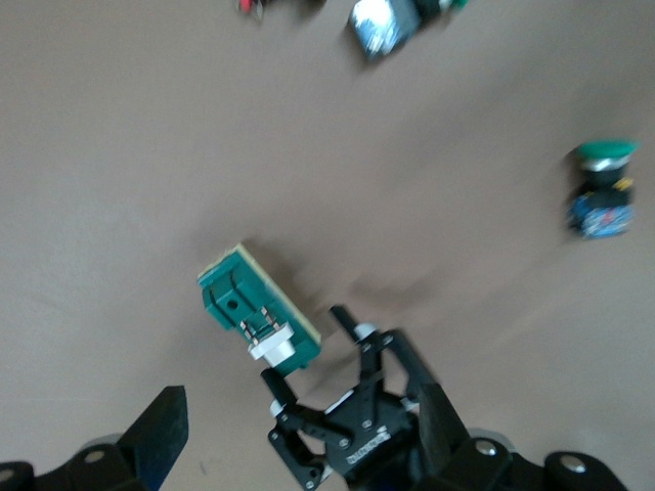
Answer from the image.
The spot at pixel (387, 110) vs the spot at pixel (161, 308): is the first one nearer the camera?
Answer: Yes
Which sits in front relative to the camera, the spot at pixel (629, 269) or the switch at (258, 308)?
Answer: switch at (258, 308)
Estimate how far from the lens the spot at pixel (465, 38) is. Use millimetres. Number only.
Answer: 297
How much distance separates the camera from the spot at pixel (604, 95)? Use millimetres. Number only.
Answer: 315
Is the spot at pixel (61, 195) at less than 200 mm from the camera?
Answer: No
